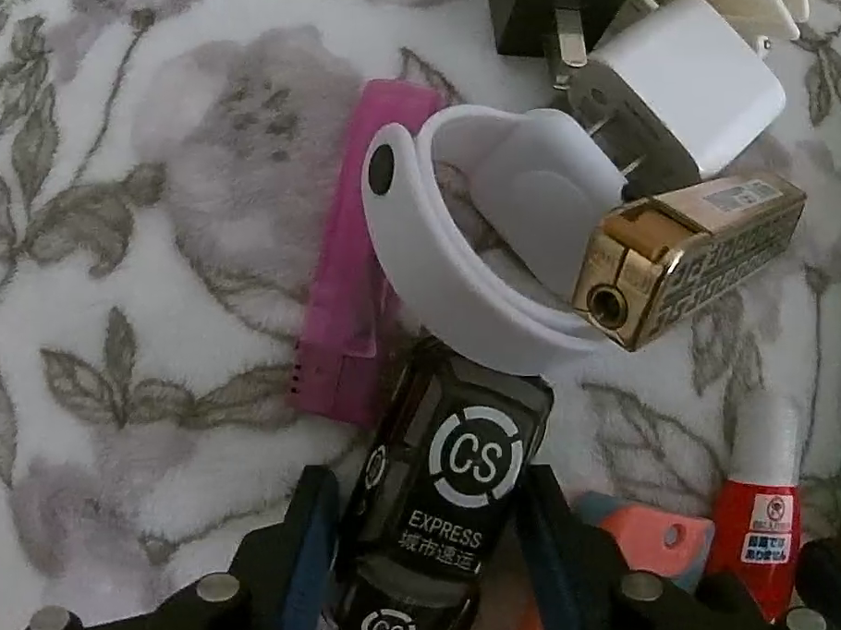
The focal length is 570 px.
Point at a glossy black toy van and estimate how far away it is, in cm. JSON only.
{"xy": [439, 497], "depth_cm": 10.2}
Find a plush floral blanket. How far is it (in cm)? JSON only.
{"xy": [55, 164], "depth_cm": 12.8}
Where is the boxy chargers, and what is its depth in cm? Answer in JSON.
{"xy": [610, 7], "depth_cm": 11.0}
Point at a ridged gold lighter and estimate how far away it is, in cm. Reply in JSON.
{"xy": [688, 266], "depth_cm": 8.7}
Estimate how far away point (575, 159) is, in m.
0.10
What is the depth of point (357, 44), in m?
0.14
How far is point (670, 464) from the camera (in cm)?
12.8
